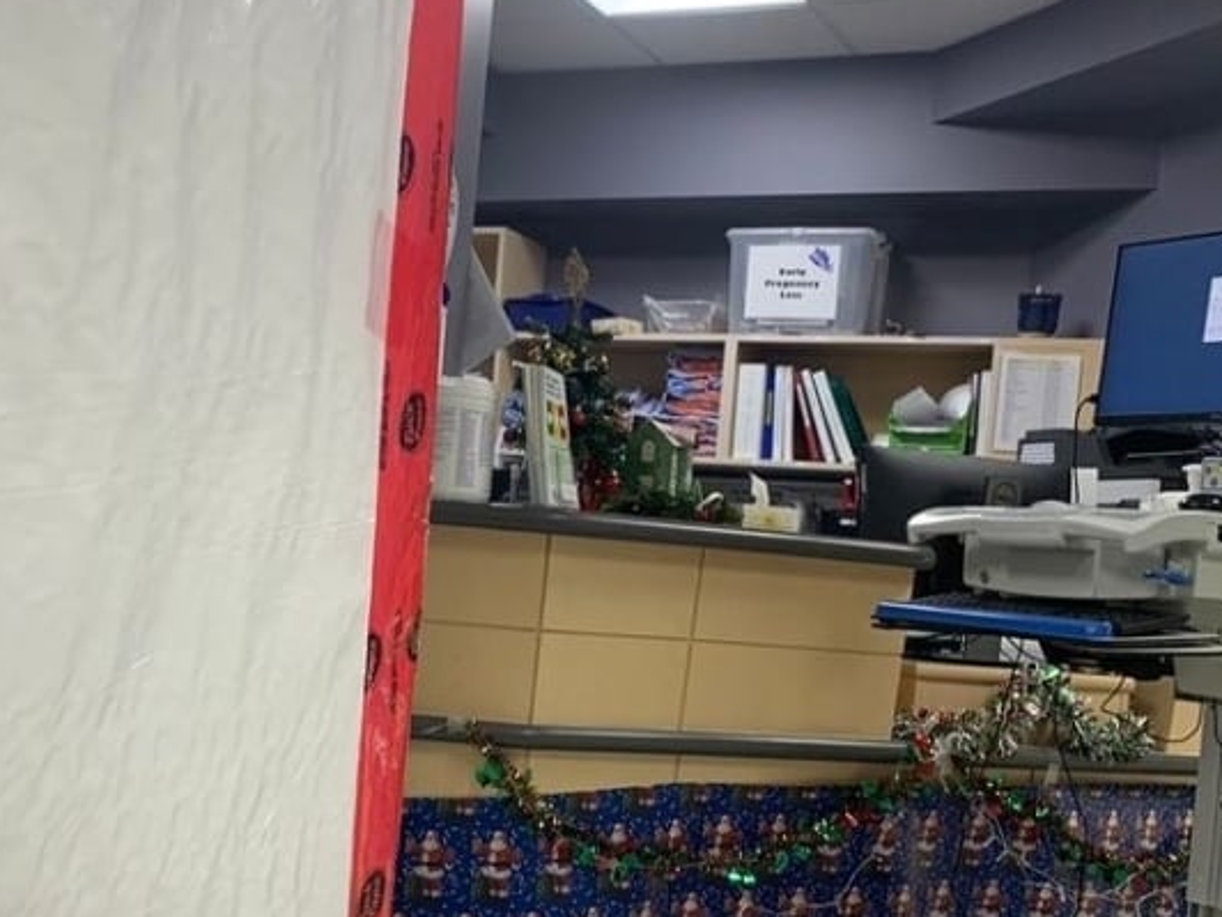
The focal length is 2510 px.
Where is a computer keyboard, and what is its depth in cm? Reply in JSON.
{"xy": [1034, 617], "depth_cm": 392.8}
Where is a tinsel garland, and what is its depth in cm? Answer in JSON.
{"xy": [876, 800], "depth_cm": 452.7}
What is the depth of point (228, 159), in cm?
217.4
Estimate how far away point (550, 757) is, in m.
4.283
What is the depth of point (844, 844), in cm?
452.1
